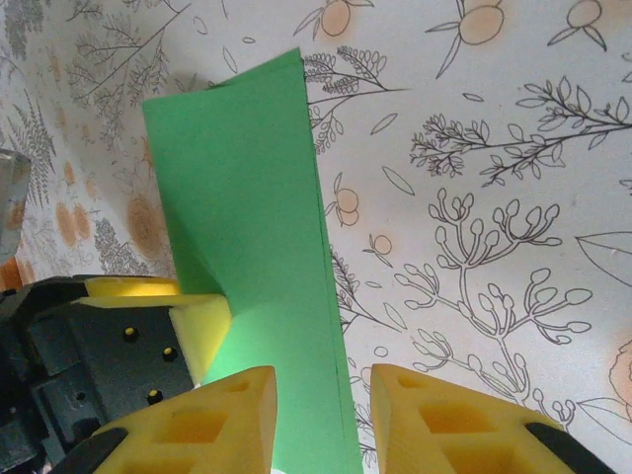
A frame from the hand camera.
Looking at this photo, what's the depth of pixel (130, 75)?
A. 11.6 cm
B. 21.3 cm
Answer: B
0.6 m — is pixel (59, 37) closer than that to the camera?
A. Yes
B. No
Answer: A
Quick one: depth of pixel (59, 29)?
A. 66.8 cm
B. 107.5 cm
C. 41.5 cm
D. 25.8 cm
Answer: D
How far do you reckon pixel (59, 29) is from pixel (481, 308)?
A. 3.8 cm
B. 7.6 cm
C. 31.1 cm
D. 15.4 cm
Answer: C
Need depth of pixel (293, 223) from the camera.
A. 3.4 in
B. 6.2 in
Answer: B
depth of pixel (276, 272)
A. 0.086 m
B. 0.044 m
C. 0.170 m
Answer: C
